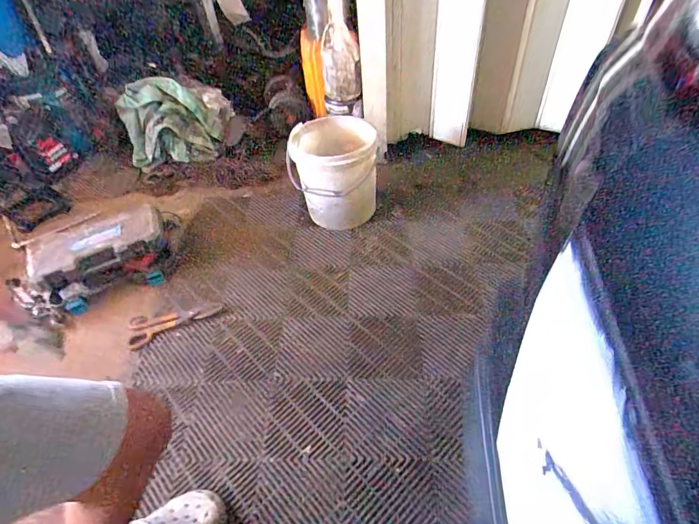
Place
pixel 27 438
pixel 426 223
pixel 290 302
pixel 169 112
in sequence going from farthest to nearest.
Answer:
pixel 169 112
pixel 426 223
pixel 290 302
pixel 27 438

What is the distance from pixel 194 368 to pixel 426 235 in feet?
2.838

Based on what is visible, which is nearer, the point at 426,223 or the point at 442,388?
the point at 442,388

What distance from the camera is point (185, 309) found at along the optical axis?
1.280 meters

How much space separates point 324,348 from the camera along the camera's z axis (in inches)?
46.60

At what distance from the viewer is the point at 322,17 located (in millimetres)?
1529

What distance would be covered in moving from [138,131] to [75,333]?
93.4 centimetres

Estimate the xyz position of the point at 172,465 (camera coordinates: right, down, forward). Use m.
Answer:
(-0.421, 0.487, 0.973)

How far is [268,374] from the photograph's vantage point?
1.128 meters

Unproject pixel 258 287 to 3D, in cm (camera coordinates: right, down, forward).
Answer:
(-30.2, 8.5, 135.7)

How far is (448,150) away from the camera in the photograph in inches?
67.04

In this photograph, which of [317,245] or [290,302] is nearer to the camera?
[290,302]

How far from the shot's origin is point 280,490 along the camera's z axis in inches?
36.41

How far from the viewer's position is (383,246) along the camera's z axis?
143.5cm

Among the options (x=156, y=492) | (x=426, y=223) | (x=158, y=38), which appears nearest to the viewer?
(x=156, y=492)

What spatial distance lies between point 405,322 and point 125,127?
1435mm

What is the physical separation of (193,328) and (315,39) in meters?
1.183

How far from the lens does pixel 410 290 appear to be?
1315mm

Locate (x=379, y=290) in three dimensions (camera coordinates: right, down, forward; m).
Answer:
(0.097, 0.092, 1.332)

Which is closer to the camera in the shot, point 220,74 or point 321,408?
point 321,408

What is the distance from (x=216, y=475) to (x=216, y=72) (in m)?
1.853

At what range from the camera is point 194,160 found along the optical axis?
1733 millimetres

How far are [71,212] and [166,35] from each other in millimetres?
956
